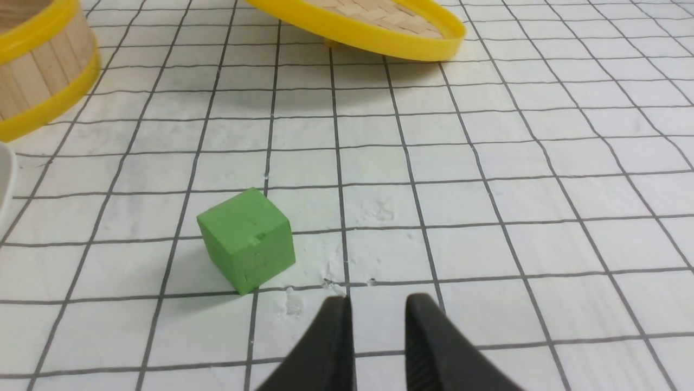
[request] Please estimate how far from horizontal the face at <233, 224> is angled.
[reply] 2 degrees.
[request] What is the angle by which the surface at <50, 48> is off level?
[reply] 85 degrees.
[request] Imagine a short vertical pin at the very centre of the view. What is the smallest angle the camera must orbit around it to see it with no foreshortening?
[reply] 44 degrees.
